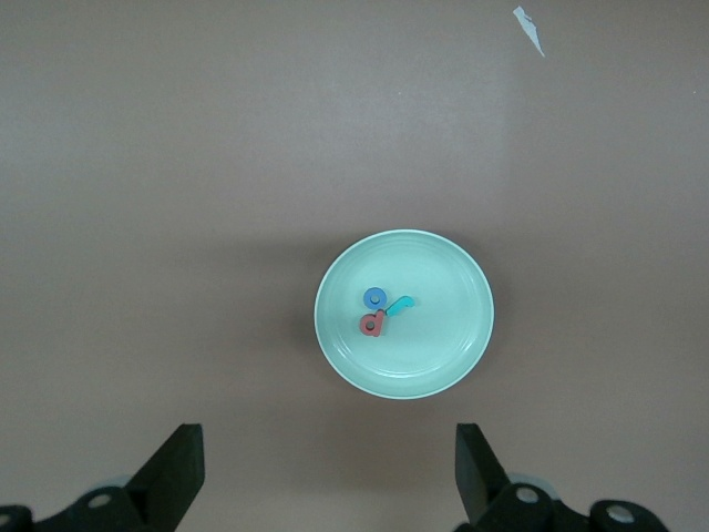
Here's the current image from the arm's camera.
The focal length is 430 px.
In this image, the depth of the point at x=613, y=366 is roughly 50.9 cm.
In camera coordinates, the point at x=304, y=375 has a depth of 52.1 cm.
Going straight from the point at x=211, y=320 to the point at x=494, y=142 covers 37.9 cm.
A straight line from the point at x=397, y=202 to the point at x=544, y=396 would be 29.7 cm long.
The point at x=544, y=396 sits 52.0 cm from the camera.
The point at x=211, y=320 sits 50.9 cm from the camera.
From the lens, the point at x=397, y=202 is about 47.3 cm away.
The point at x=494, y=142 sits 45.6 cm from the camera.
